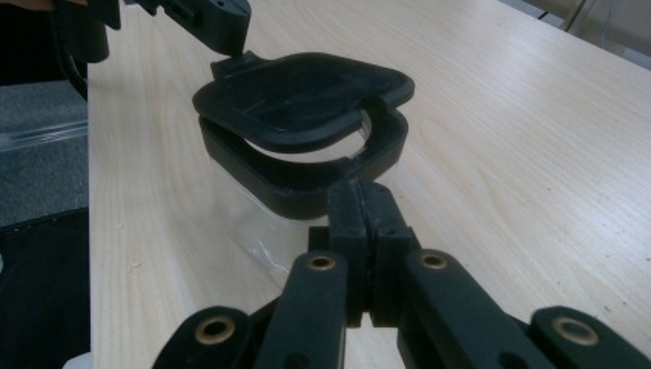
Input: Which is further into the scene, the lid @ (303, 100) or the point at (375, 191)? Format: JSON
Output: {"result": "lid @ (303, 100)"}
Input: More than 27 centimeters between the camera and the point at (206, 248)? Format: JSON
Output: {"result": false}
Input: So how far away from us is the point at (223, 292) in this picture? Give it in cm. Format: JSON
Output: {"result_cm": 17.3}
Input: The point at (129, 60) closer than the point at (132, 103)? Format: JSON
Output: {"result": false}
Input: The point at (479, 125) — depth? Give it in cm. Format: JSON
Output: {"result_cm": 29.4}
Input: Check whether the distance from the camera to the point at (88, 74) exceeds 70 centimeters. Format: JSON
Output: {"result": false}
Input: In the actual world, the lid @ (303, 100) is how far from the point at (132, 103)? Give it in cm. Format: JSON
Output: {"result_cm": 21.0}
